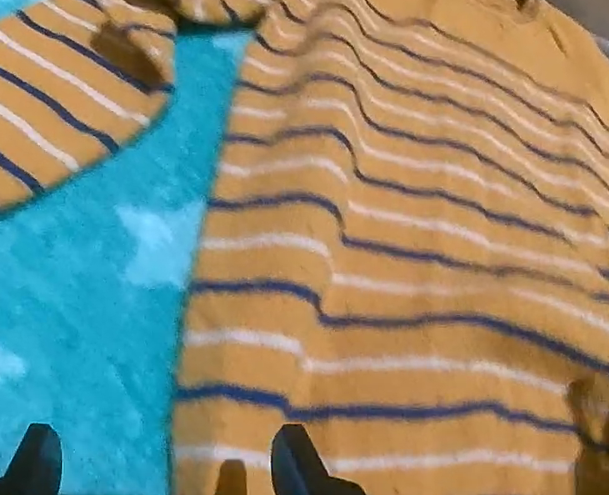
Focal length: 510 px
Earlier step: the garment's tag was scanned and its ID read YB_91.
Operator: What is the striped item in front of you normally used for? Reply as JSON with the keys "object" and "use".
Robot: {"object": "striped sweater", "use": "worn on the upper body"}
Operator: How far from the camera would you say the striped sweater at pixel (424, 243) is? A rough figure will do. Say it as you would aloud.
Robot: ten inches
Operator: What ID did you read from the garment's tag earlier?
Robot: YB_91
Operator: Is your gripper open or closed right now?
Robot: It's open
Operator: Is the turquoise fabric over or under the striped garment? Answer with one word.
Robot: Under
